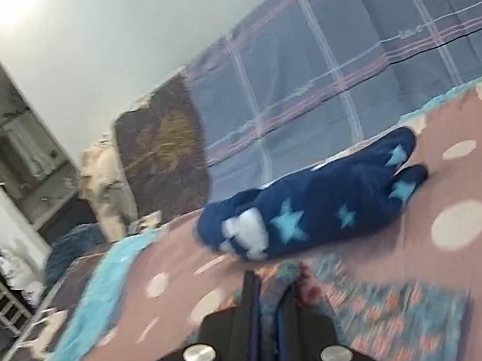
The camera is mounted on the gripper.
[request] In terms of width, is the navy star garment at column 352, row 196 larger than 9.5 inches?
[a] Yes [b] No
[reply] b
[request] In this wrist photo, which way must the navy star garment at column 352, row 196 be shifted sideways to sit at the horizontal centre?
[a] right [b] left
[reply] b
